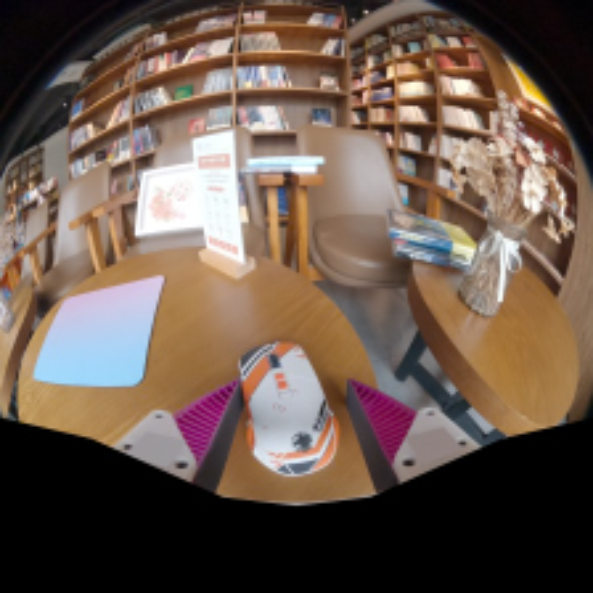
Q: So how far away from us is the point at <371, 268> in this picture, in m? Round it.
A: 0.58 meters
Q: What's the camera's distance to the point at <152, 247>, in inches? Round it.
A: 26 inches
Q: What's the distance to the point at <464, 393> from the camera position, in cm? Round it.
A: 22 centimeters
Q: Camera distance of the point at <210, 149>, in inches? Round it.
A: 10 inches
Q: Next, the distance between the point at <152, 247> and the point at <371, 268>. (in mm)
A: 686 millimeters
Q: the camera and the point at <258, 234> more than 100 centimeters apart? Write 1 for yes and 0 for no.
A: 0
